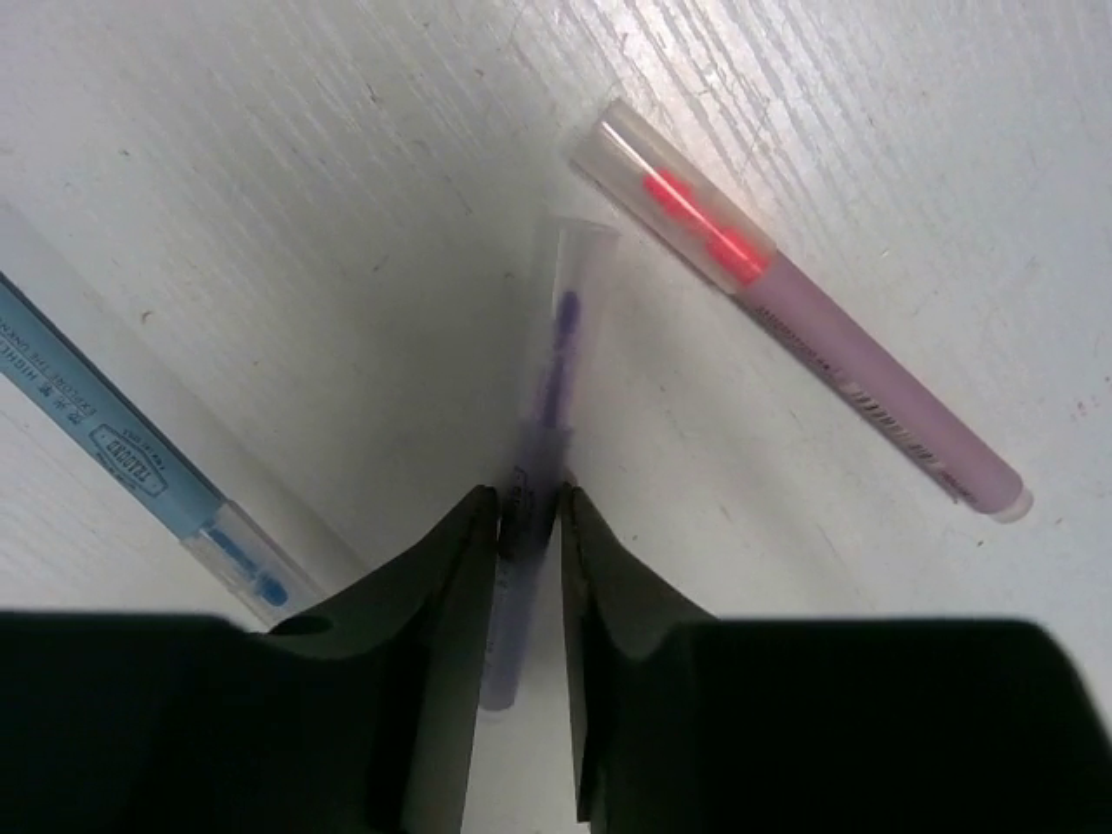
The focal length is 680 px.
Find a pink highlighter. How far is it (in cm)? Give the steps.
Location: (834, 374)
Endpoints: (782, 346), (828, 296)
Span in the image = √((828 - 782)² + (346 - 296)²) = 68 px
Real span ≈ 1.3 cm
Distance from the camera = focal length × real span / span in the image = 680 × 1.3 / 68 = 13.0 cm
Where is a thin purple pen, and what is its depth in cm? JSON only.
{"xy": [553, 374], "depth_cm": 13.7}
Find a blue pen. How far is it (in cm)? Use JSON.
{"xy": [120, 450], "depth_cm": 14.0}
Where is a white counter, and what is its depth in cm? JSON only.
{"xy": [263, 174], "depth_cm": 12.1}
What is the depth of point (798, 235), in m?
0.13
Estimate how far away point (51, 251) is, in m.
0.13
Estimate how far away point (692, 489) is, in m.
0.15
